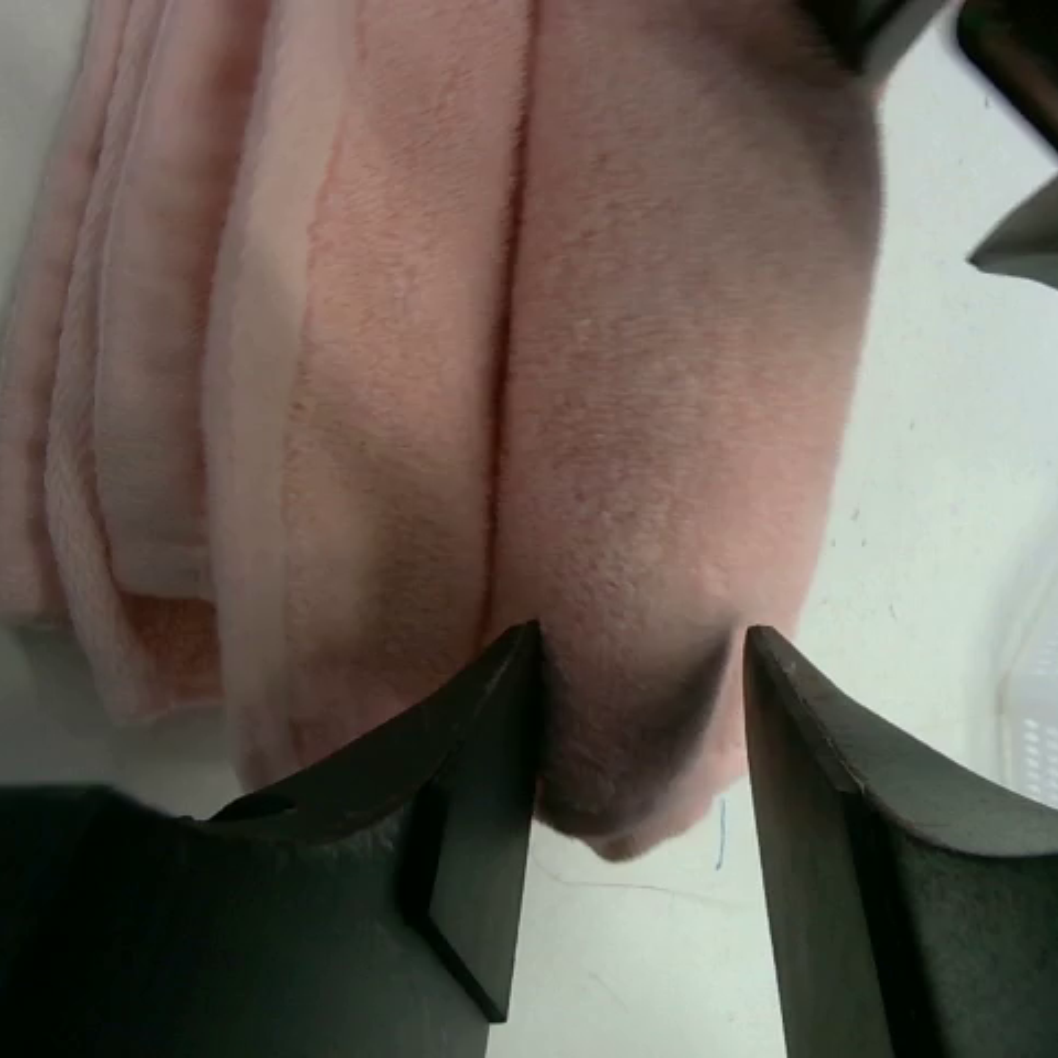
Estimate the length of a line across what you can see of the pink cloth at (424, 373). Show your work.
Real size ~ 12.7 cm
Edge pixels: (21, 292), (833, 456)
Size in the image = sqrt((833 - 21)**2 + (456 - 292)**2) = 828 px
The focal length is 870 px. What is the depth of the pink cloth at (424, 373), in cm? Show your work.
Distance = focal length * real size / size in the image = 870 * 12.7 / 828 = 13.3 cm
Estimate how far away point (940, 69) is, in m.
0.37
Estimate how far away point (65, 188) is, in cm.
12.5
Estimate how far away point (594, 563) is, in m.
0.14
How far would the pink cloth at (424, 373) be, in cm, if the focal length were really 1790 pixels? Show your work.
Distance = focal length * real size / size in the image = 1790 * 12.7 / 828 = 27.5 cm
